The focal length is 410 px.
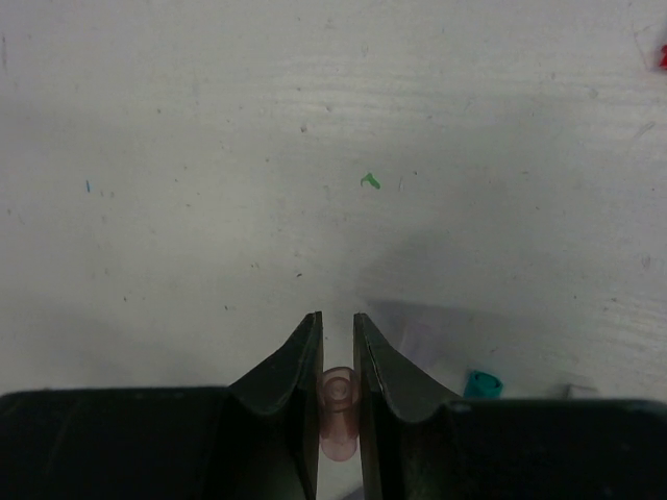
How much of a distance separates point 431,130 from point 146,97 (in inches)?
5.21

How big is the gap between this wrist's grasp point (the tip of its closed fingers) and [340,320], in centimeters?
2.8

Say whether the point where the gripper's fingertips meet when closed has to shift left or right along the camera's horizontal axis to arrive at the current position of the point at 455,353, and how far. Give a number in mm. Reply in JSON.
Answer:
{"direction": "right", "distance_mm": 46}

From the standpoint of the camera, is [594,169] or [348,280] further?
[348,280]

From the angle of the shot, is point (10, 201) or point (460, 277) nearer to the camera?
point (460, 277)

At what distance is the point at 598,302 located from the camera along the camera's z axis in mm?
135

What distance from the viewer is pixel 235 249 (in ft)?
0.619

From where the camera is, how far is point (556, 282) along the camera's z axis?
139 mm

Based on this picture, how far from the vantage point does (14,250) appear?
0.257 metres

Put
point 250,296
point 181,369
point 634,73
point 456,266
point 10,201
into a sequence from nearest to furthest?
point 634,73, point 456,266, point 250,296, point 181,369, point 10,201

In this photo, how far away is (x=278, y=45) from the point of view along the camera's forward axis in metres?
0.156

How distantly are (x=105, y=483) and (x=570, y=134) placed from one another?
142 millimetres

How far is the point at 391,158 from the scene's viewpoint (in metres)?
0.150

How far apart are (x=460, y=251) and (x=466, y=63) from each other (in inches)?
2.50

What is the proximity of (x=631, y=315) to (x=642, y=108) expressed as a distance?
0.211 feet

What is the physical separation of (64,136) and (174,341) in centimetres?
12.3

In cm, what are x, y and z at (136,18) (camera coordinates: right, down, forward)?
(-9.1, -10.5, 17.8)

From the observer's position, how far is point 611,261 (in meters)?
0.131

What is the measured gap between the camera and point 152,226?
205 mm

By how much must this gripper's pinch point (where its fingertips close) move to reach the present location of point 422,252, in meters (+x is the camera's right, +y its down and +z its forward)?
(0.032, -0.019, 0.005)

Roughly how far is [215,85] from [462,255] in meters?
0.123

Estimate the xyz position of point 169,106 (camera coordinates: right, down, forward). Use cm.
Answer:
(-7.8, -6.7, 18.3)

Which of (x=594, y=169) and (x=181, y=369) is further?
(x=181, y=369)

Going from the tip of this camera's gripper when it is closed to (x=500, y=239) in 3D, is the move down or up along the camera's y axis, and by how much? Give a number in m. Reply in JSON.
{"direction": "up", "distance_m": 0.024}

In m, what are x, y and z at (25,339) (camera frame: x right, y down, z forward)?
(-0.217, 0.057, 0.278)

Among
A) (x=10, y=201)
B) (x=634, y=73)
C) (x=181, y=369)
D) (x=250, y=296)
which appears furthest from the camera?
(x=10, y=201)

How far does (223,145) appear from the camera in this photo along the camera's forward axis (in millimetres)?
177
